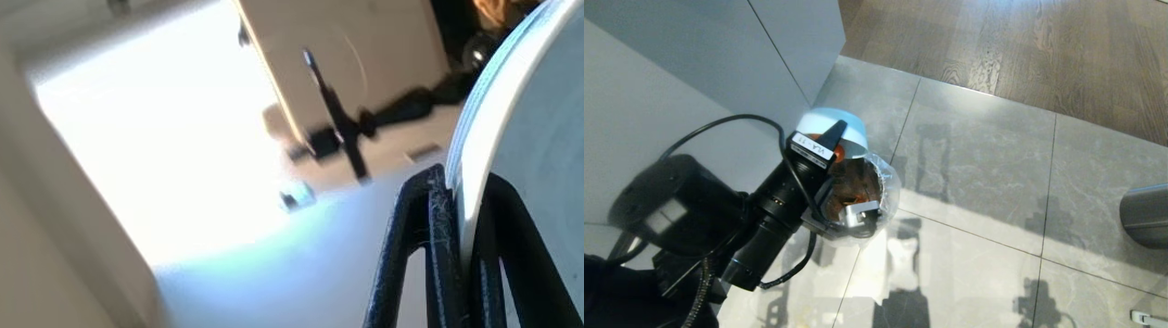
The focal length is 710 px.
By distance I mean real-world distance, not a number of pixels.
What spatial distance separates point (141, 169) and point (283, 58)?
27.69 inches

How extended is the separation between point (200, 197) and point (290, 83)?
17.39 inches

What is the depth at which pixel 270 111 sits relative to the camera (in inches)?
91.06

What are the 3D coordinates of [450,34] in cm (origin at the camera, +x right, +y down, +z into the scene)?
(51.2, -41.3, 224.6)

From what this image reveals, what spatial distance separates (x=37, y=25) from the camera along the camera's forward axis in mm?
4313

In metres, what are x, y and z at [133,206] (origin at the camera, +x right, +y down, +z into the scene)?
(-0.482, 0.140, 2.311)

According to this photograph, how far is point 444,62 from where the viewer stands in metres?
2.260

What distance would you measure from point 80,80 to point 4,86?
10.407 feet

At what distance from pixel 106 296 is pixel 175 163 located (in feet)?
5.994

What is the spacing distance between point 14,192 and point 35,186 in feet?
0.068

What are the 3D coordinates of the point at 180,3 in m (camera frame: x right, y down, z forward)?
(-0.617, -0.912, 4.300)

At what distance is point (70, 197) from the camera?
672mm

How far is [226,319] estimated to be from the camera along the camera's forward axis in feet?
2.199

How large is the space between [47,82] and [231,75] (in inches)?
51.91

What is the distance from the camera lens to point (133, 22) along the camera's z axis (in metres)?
4.303

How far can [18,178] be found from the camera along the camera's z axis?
62.3 centimetres

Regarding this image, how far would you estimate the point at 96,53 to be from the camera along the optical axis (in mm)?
4039

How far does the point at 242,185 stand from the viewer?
2186mm
